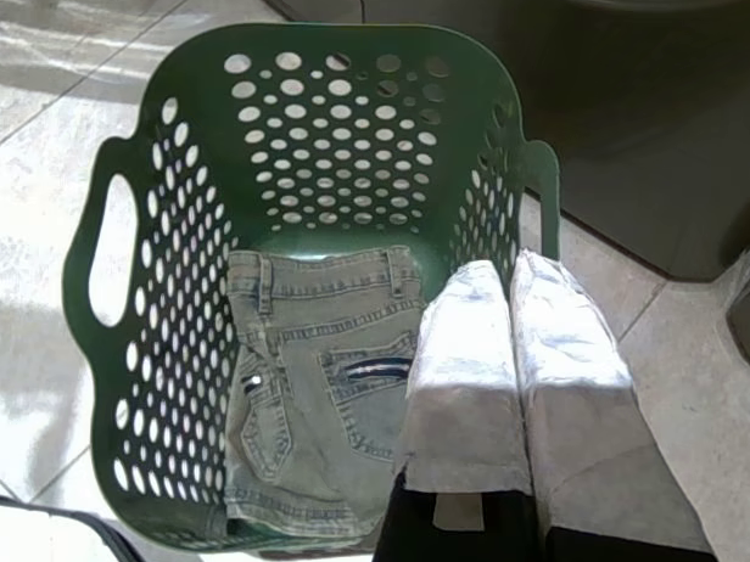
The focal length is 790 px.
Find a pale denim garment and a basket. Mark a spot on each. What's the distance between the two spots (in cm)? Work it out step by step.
Pale denim garment: pixel (326, 314), depth ~ 77.0 cm
Basket: pixel (326, 144), depth ~ 72.3 cm
Difference across the image ~ 15.7 cm
Depth difference = 77.0 - 72.3 = 4.7 cm
Straight-line distance = sqrt(difference across the image**2 + depth difference**2) = sqrt(15.7**2 + 4.7**2) = 16.4 cm
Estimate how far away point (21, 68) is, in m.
0.92
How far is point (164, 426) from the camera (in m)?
0.59
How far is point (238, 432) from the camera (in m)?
0.73
